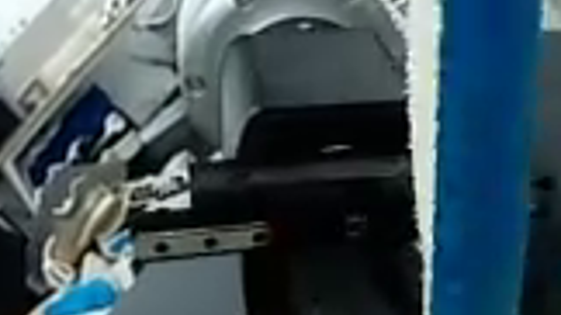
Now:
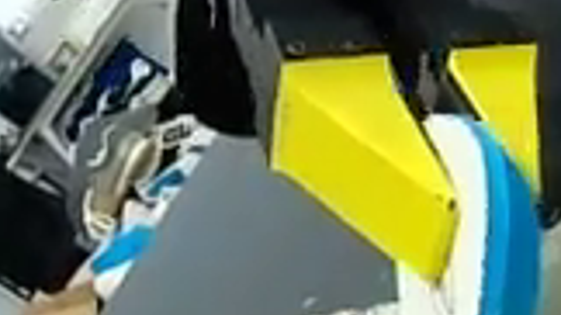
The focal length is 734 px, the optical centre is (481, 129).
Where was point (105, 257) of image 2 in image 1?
[61, 306]
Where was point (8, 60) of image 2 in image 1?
out of view
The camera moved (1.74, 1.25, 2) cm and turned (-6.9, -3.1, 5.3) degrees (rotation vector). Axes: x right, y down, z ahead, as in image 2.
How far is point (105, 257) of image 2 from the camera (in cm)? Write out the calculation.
Match in image 1: (61, 306)
Lens distortion: too large to triangulate
Depth by eye ≈ 134.5 cm
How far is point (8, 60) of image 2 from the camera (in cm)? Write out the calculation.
Match in image 1: out of view, so can't triangulate
Depth by eye ≈ 366.9 cm
